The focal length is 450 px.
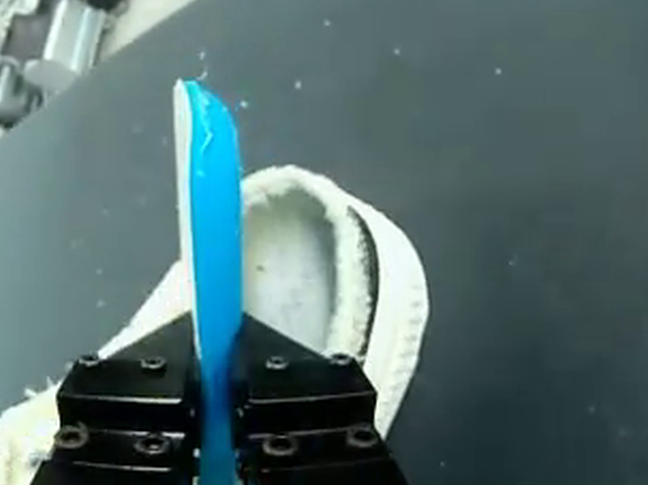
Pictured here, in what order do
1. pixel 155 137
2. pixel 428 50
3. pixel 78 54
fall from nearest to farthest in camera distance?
1. pixel 428 50
2. pixel 155 137
3. pixel 78 54

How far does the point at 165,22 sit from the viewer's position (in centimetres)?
28.8

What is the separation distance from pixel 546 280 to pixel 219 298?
109 mm

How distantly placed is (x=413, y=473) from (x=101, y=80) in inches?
13.61

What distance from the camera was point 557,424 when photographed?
128mm

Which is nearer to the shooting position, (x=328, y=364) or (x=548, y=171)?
(x=328, y=364)

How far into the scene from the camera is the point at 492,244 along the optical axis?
15.4 cm

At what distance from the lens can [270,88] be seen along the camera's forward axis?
0.220m

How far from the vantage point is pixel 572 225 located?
0.141m

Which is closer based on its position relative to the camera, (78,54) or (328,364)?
(328,364)

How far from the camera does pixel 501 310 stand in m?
0.147

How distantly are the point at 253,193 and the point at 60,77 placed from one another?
196.5 centimetres

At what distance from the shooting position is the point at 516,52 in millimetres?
160

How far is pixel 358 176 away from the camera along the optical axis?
0.609ft

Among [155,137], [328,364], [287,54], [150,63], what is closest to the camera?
[328,364]

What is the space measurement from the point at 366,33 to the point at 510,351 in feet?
0.498

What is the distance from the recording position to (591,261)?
0.443ft

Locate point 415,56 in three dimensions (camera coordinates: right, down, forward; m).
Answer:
(0.043, -0.078, 0.183)

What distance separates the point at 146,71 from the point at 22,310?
0.693 ft

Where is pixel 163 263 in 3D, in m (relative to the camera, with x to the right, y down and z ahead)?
(-0.083, 0.013, 0.228)

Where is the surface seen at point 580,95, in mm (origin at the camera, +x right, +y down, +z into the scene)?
(100, -48, 145)

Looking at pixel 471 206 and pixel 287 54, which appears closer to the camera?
pixel 471 206

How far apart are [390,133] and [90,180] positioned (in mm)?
215
